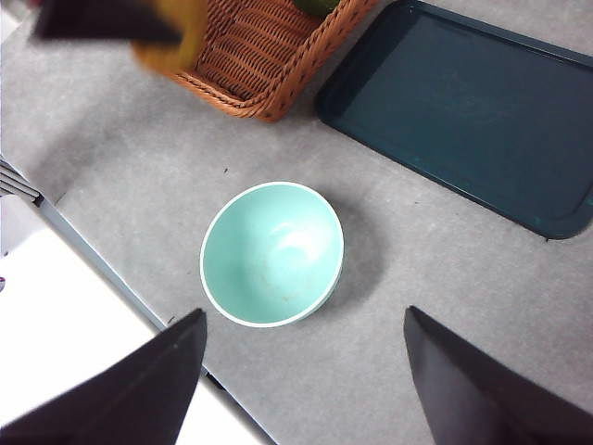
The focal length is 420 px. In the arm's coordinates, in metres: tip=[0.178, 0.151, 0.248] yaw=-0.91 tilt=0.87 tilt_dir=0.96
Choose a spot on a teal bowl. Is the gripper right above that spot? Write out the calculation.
Teal bowl: pixel (272, 252)
Going straight down, the gripper lands at: (399, 384)
Gap right in the picture ≈ -0.103 m
Gap up in the picture ≈ 0.112 m
Picture right, in the arm's axes = (cos(yaw), sin(yaw)) = (cos(-0.91), sin(-0.91)) = (0.614, -0.790)
Picture up, in the arm's axes = (-sin(yaw), cos(yaw)) = (0.790, 0.614)
Move = gap right · picture right + gap up · picture up = -0.103 · (0.614, -0.790) + 0.112 · (0.790, 0.614) = (0.025, 0.150) m
New position = tip + move = (0.178, 0.151) + (0.025, 0.150) = (0.203, 0.301) m
Distance to move = √(0.025² + 0.150²) = 0.152 m
Lined up (within 0.02 m)? 0.152 ≥ 0.02, so no
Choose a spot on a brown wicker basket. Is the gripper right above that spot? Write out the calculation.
Brown wicker basket: pixel (264, 50)
Going straight down, the gripper lands at: (399, 384)
Gap right in the picture ≈ -0.116 m
Gap up in the picture ≈ 0.349 m
Picture right, in the arm's axes = (cos(yaw), sin(yaw)) = (cos(-0.91), sin(-0.91)) = (0.614, -0.790)
Picture up, in the arm's axes = (-sin(yaw), cos(yaw)) = (0.790, 0.614)
Move = gap right · picture right + gap up · picture up = -0.116 · (0.614, -0.790) + 0.349 · (0.790, 0.614) = (0.204, 0.306) m
New position = tip + move = (0.178, 0.151) + (0.204, 0.306) = (0.382, 0.457) m
Distance to move = √(0.204² + 0.306²) = 0.368 m
Lined up (within 0.02 m)? 0.368 ≥ 0.02, so no
